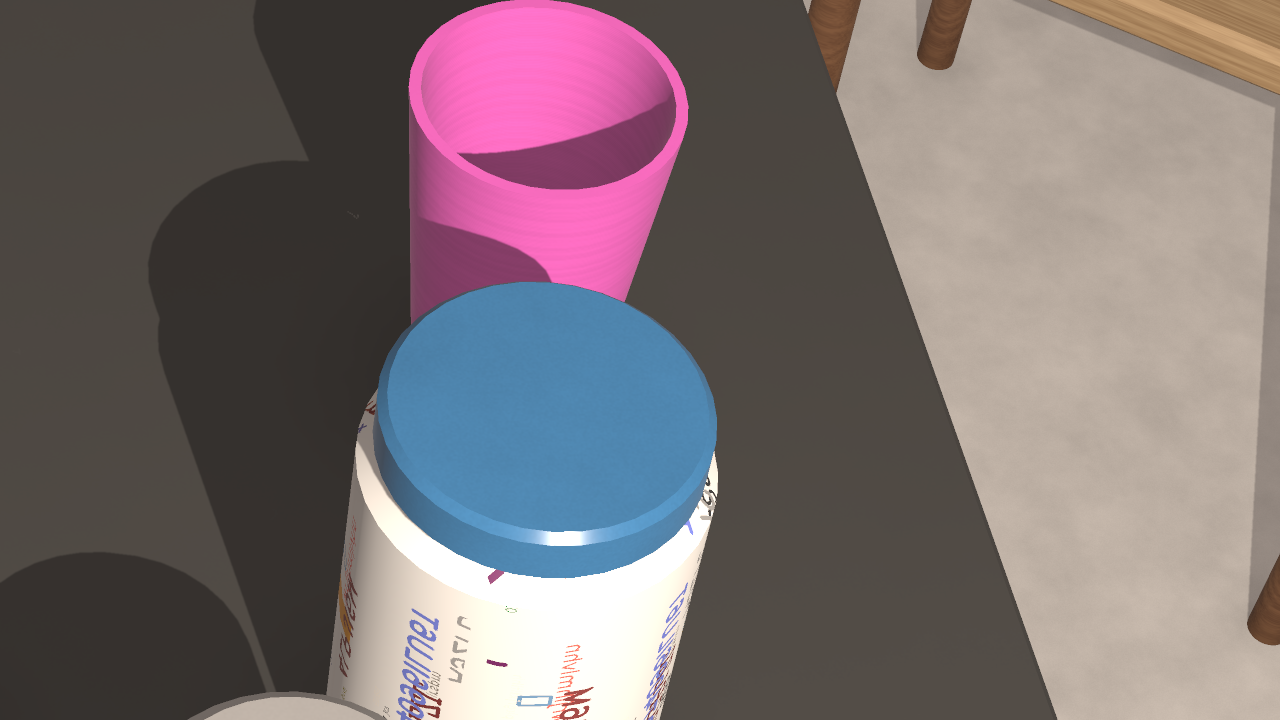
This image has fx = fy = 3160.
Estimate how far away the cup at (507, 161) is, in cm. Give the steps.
Real size ≈ 6.5 cm
Edge pixels: (409, 162), (674, 160)
Size in pixels = √((674 − 409)² + (162 − 160)²) = 265 px
Depth = focal length × real size / size in pixels = 3160 × 6.5 / 265 = 77.5 cm
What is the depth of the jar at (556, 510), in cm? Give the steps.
Real size ≈ 7.6 cm
Edge pixels: (351, 486), (708, 529)
Size in pixels = √((708 − 351)² + (529 − 486)²) = 360 px
Depth = focal length × real size / size in pixels = 3160 × 7.6 / 360 = 66.7 cm
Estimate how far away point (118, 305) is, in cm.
85.5
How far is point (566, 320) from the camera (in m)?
0.676
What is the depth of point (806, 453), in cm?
85.6
